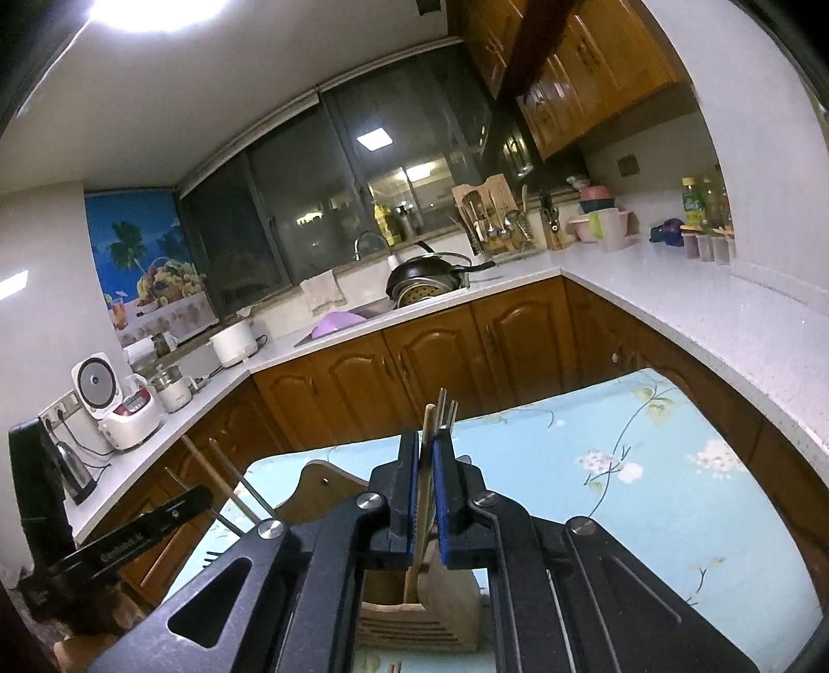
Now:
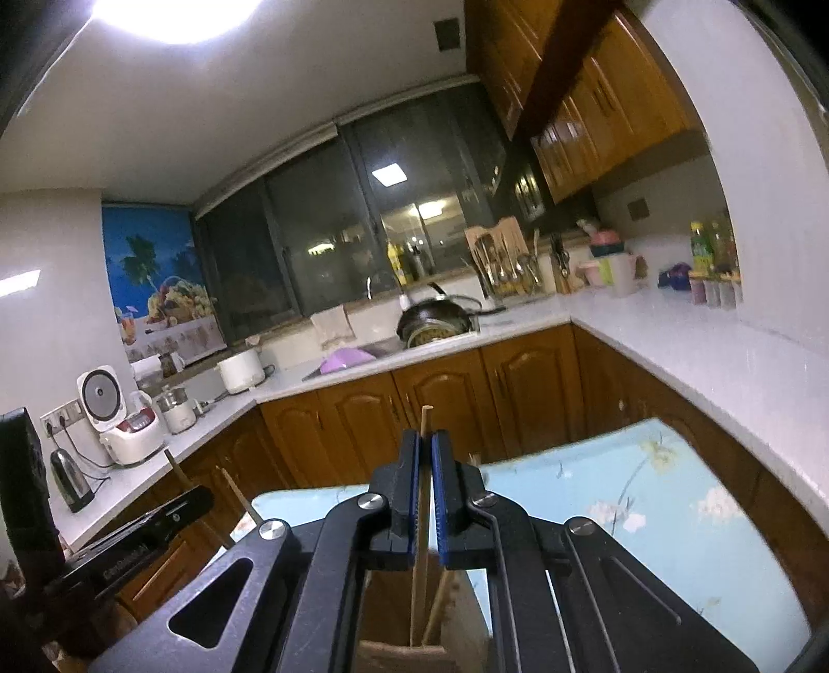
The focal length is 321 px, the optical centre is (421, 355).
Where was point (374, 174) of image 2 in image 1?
[359, 139]
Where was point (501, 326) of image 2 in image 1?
[491, 281]
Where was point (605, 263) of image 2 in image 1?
[595, 217]
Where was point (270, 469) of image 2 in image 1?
[265, 436]
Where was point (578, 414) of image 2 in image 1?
[572, 365]
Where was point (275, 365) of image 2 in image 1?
[267, 335]
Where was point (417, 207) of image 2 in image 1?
[405, 171]
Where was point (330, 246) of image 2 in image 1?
[318, 214]
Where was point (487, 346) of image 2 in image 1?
[477, 301]
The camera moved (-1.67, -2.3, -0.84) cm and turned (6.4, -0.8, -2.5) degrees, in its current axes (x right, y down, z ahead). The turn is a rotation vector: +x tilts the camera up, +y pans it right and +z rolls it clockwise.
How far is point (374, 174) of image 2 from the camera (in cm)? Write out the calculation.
Same point in image 1: (359, 139)
Lens distortion: too large to triangulate
Depth by eye ≈ 171.4 cm
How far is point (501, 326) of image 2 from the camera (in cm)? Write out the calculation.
Same point in image 1: (491, 281)
Lens distortion: small
Corrected for the turn = (491, 281) rotated by (-6.4, 0.8, 2.5) degrees = (497, 321)
Shift in y = 321 − 326 = -5 px, too small to triangulate
Depth by eye ≈ 119.5 cm
